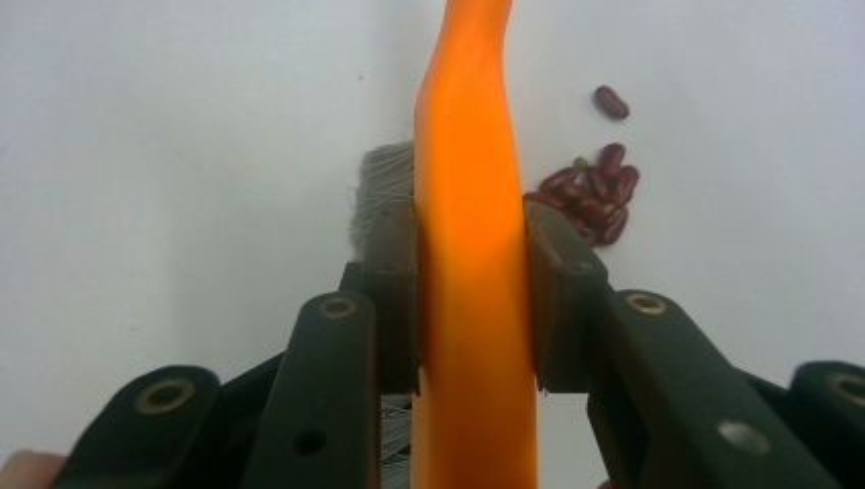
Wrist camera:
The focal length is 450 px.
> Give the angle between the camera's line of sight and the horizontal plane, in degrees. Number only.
73
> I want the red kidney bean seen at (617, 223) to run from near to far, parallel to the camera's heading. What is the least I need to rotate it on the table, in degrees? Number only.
31
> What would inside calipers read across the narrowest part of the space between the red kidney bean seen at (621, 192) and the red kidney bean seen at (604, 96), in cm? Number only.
2.1
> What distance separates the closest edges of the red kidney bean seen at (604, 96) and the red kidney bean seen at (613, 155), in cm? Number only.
1.2
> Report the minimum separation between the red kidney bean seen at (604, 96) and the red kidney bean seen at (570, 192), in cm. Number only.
3.3
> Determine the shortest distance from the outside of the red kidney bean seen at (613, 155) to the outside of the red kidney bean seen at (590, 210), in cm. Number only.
1.1
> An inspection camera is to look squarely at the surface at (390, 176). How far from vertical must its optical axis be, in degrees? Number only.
5
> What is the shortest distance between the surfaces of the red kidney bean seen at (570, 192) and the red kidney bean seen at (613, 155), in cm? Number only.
0.8
